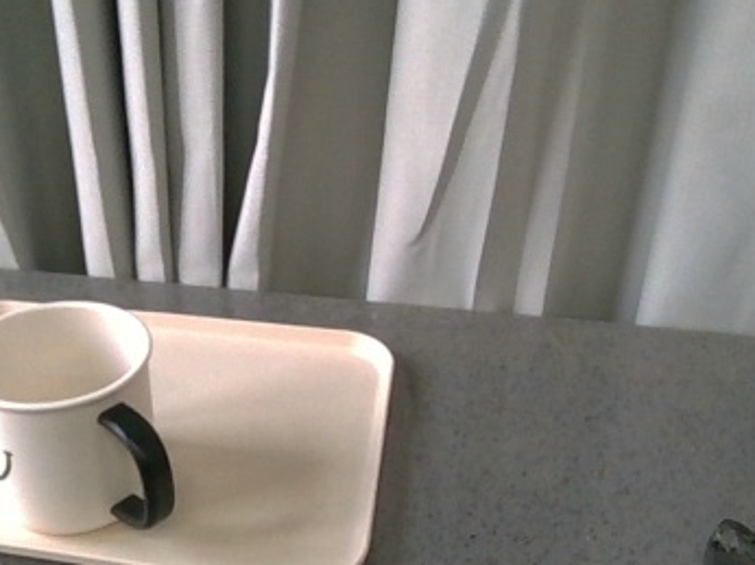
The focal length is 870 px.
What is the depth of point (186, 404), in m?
0.534
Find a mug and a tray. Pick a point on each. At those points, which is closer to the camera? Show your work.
Mug: at (51, 376), depth ≈ 47.0 cm
Tray: at (269, 409), depth ≈ 52.8 cm
Compare the depths: 47.0 < 52.8
Answer: mug
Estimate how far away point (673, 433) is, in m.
0.509
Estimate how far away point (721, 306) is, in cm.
58.1
